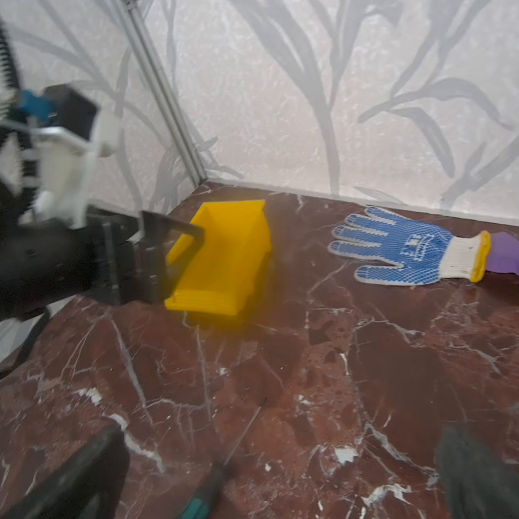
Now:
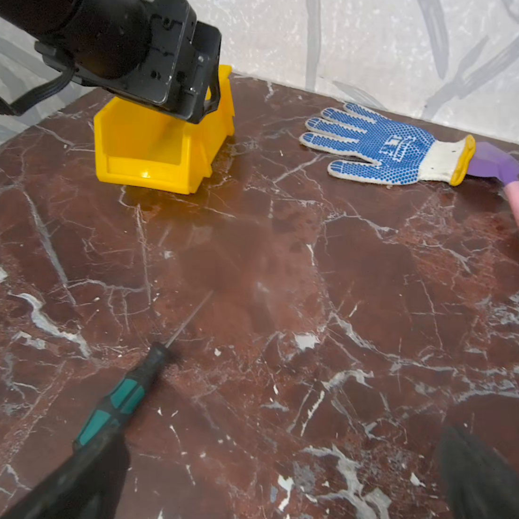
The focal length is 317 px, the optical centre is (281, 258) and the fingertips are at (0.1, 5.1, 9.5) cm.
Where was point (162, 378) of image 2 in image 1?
[223, 494]
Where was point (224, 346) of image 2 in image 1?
[273, 461]
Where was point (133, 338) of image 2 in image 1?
[198, 455]
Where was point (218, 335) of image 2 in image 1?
[268, 450]
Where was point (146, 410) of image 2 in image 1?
out of view
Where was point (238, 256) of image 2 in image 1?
[280, 369]
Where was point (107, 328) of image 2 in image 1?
[177, 445]
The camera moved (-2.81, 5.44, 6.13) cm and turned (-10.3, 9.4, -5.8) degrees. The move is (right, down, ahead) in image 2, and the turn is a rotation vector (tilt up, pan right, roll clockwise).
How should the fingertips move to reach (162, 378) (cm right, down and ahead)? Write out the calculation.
Match in image 1: (223, 494)
Lens distortion: small, but non-square pixels can throw off triangulation
Depth by eye ≈ 26.5 cm
Right of the camera ≈ -9.9 cm
Down from the camera ≈ 9.3 cm
From the fingertips = (right, down, depth) − fingertips = (-9.9, 9.3, 26.5) − (0.1, 5.1, 9.5) = (-10.0, 4.2, 17.0) cm
Between the fingers? no
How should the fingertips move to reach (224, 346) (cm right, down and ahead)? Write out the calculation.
Match in image 1: (273, 461)
Lens distortion: small, but non-square pixels can throw off triangulation
Depth by eye ≈ 27.9 cm
Right of the camera ≈ -5.0 cm
Down from the camera ≈ 7.2 cm
From the fingertips = (right, down, depth) − fingertips = (-5.0, 7.2, 27.9) − (0.1, 5.1, 9.5) = (-5.1, 2.1, 18.4) cm
Between the fingers? no
